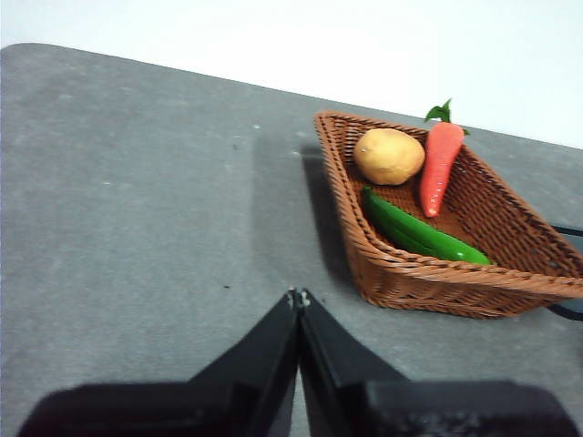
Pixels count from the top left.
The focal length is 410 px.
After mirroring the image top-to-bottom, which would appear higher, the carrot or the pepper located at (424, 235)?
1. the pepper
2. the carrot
1
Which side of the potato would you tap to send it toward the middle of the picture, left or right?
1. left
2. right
2
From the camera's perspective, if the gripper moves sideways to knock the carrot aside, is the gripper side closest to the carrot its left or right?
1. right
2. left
1
